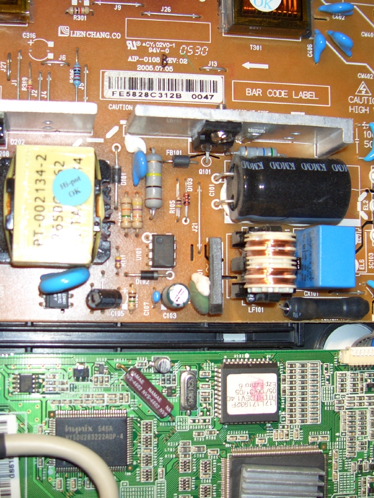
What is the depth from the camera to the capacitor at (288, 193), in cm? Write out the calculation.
Opposite edges: (226, 188), (350, 192)
True size across the line of sight ~ 3.4 cm
Apparent size = sqrt((350 - 226)**2 + (192 - 188)**2) = 124 px
Focal length ~ 750 px
Distance = focal length * true size / apparent size = 750 * 3.4 / 124 = 20.6 cm
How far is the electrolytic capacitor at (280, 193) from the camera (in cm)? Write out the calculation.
Opposite edges: (226, 188), (350, 192)
True size across the line of sight ~ 3.4 cm
Apparent size = sqrt((350 - 226)**2 + (192 - 188)**2) = 124 px
Distance = focal length * true size / apparent size = 750 * 3.4 / 124 = 20.6 cm
